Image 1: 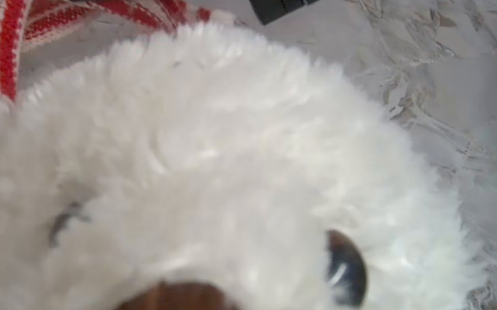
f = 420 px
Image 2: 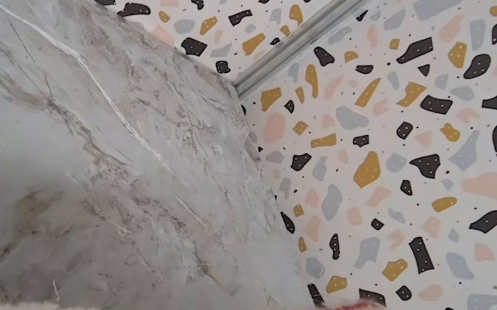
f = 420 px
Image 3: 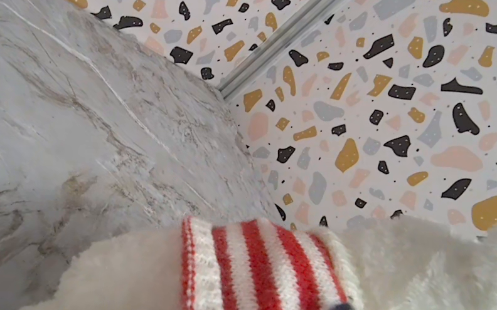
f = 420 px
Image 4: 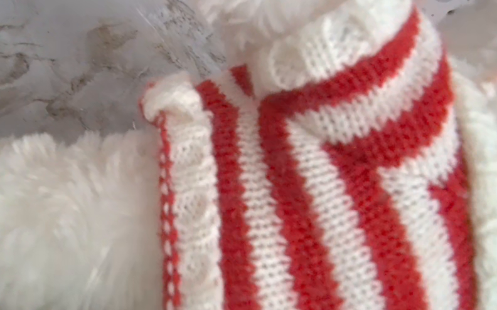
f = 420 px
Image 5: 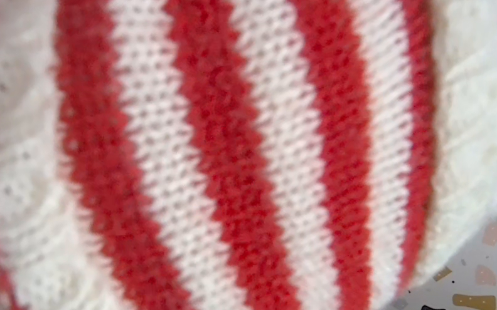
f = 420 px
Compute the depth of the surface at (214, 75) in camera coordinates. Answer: 60 millimetres
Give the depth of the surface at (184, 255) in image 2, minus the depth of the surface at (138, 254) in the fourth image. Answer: 402 millimetres
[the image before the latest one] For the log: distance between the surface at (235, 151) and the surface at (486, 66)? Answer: 72 millimetres
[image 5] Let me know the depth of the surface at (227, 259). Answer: 64 millimetres
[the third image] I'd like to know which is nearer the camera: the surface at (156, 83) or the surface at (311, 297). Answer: the surface at (311, 297)
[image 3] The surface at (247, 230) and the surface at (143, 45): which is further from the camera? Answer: the surface at (143, 45)
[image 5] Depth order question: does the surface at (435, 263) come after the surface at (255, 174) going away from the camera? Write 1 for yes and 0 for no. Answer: 1
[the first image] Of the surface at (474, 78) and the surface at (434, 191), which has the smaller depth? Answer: the surface at (434, 191)
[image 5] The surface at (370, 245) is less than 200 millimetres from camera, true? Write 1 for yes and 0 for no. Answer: 1
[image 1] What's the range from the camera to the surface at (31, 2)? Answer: 158 millimetres
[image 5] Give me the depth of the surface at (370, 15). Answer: 68 millimetres
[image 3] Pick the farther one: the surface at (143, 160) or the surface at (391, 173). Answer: the surface at (391, 173)
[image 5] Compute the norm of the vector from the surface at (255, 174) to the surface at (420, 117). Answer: 29 millimetres
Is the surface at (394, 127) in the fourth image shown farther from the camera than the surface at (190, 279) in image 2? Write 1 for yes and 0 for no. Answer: 0
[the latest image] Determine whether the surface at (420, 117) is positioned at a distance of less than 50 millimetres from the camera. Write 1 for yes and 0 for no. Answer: 0
